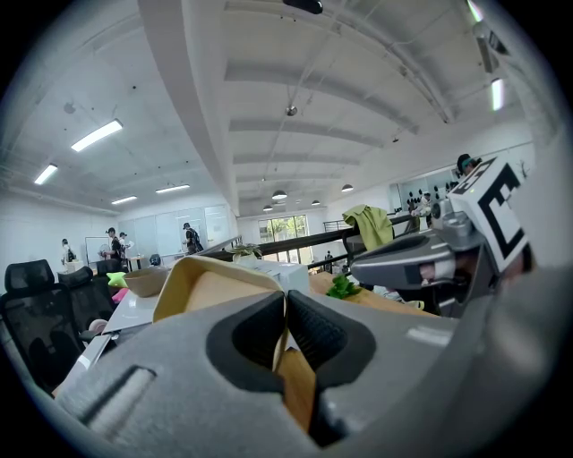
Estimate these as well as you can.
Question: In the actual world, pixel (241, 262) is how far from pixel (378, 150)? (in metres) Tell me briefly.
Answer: Somewhere around 6.14 metres.

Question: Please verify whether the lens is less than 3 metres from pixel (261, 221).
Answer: No.

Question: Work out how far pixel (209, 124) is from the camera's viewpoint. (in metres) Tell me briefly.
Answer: Approximately 1.10 metres.

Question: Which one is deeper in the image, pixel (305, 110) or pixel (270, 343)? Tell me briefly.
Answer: Pixel (305, 110) is further.

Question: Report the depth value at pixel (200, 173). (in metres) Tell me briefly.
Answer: The depth is 4.11 metres.

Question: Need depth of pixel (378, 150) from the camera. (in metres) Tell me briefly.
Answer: Pixel (378, 150) sits about 4.25 metres away.

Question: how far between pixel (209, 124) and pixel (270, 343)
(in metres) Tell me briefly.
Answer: Approximately 1.71 metres.

